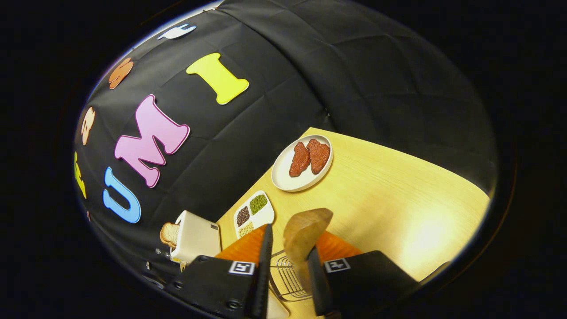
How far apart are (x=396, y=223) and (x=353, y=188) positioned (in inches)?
4.88

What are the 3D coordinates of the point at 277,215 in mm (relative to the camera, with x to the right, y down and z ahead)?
(-20, 153, 340)

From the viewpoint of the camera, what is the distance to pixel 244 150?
0.57 m

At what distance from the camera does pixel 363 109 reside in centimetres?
59.4

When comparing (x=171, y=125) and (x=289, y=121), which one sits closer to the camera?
(x=171, y=125)

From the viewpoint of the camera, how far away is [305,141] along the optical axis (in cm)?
43.9

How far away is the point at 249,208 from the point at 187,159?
0.33 meters

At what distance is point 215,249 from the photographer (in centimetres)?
33.4

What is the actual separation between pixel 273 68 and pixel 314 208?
70.1 cm

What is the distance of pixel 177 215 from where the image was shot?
48.2cm

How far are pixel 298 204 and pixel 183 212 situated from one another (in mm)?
389

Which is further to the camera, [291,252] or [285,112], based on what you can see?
[285,112]

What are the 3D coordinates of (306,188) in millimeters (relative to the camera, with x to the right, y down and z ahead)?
(52, 68, 330)

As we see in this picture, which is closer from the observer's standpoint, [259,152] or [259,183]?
[259,183]

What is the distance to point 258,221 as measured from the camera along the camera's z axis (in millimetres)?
347

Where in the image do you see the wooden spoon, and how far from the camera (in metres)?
[305,235], 0.079 metres

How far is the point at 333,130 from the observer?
30.99 inches

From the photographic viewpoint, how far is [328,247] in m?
0.09
